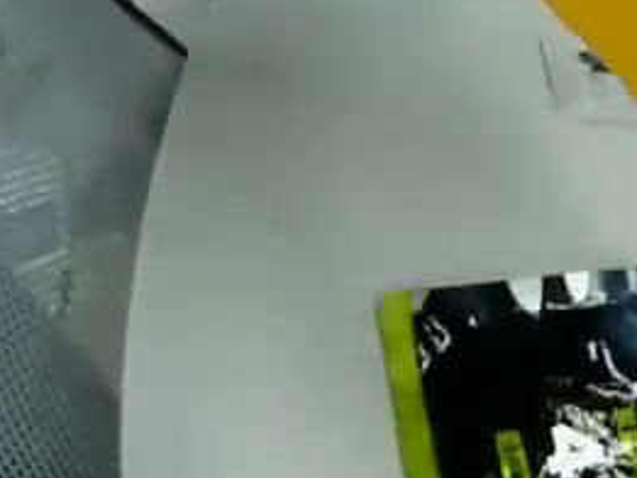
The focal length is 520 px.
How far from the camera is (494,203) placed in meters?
0.170

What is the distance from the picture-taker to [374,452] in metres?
0.126

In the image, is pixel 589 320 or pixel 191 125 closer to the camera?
pixel 589 320

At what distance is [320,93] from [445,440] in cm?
14.5

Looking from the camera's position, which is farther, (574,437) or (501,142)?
(501,142)

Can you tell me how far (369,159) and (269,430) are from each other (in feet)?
0.329

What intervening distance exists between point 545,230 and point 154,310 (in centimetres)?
13.1

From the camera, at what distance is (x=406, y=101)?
20.4 cm

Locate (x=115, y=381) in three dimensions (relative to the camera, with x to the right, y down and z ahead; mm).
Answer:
(-66, 41, 151)

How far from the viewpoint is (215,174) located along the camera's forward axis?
190mm

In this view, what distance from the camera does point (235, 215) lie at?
6.98 inches

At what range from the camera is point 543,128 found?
19.1 centimetres

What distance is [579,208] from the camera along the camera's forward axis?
0.544 ft

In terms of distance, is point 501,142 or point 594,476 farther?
point 501,142

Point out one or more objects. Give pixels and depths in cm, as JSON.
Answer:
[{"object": "green sachet", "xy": [586, 457], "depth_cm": 11.5}]

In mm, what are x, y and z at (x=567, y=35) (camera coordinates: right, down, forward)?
(120, -111, 233)

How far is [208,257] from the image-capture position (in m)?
0.168

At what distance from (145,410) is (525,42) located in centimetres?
22.6
